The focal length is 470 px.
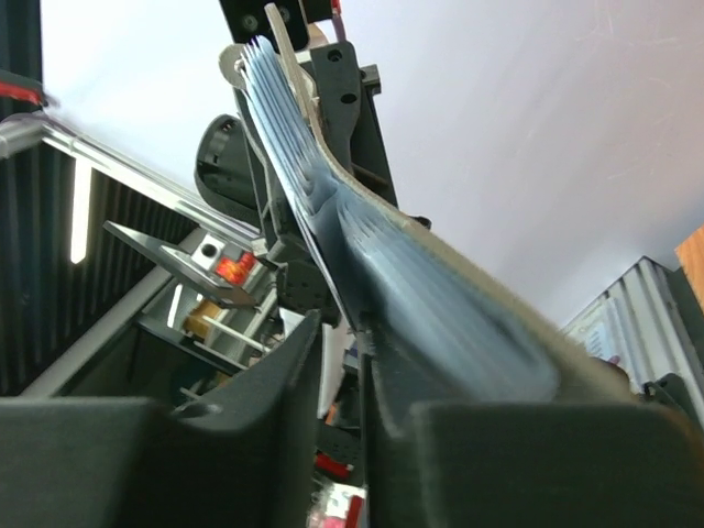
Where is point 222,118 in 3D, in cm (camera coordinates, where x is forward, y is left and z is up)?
(32.8, 8.9, 10.1)

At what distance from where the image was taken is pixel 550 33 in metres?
0.528

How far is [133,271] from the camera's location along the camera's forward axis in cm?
443.6

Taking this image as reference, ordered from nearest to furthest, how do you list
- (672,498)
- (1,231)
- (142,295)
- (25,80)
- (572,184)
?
1. (672,498)
2. (572,184)
3. (25,80)
4. (1,231)
5. (142,295)

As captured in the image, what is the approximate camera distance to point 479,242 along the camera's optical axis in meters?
0.707

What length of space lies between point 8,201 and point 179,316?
180.3cm

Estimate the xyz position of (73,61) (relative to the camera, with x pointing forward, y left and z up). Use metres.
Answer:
(0.715, 0.421, 0.307)

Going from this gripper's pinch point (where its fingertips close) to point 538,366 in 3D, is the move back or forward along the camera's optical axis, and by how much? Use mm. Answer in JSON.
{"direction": "back", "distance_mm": 61}

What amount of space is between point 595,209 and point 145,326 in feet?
14.472

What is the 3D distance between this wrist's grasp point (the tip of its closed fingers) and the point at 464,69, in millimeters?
520

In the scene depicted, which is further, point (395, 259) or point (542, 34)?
point (542, 34)

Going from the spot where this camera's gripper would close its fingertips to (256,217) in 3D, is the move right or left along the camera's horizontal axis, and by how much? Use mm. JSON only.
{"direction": "left", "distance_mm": 68}

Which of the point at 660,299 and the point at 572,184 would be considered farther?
the point at 572,184

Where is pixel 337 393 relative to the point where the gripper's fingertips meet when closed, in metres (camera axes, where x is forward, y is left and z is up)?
(0.404, 0.014, -0.132)

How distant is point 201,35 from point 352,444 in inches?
21.82

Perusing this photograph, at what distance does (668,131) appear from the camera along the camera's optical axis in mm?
547

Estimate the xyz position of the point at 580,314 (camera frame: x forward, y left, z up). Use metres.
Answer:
(0.721, -0.353, -0.077)

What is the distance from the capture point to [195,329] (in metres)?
4.331

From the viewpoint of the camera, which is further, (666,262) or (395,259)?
(666,262)

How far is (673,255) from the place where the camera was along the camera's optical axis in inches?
24.74

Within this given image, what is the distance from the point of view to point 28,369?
11.990 feet

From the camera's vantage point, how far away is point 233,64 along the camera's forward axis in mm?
242

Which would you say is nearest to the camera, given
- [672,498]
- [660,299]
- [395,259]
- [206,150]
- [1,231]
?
[672,498]

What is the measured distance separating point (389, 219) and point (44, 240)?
12.183 ft

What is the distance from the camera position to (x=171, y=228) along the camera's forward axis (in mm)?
4121

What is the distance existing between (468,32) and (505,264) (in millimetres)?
334

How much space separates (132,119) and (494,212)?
57.4 cm
